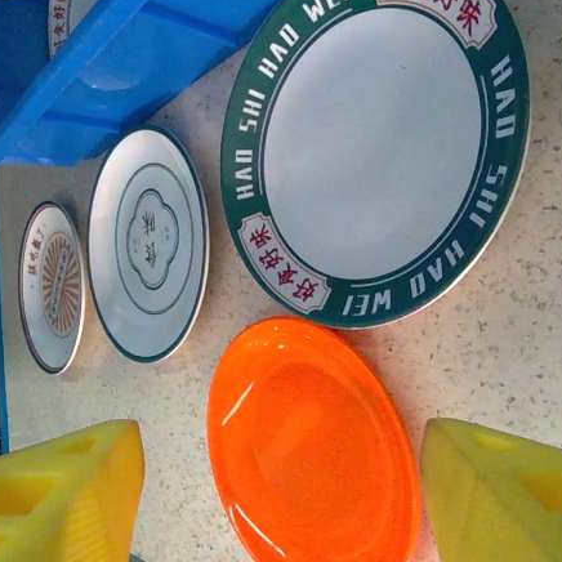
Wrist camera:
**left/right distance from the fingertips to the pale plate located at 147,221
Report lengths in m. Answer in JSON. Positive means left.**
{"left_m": 0.103}

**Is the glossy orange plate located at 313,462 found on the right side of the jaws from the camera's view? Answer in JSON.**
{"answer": true}

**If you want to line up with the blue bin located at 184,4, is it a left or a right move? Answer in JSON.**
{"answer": "left"}

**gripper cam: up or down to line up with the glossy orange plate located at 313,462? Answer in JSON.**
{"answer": "down"}

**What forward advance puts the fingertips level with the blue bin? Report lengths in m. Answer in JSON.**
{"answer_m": 0.226}

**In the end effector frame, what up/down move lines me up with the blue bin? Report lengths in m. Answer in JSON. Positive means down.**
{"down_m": -0.075}

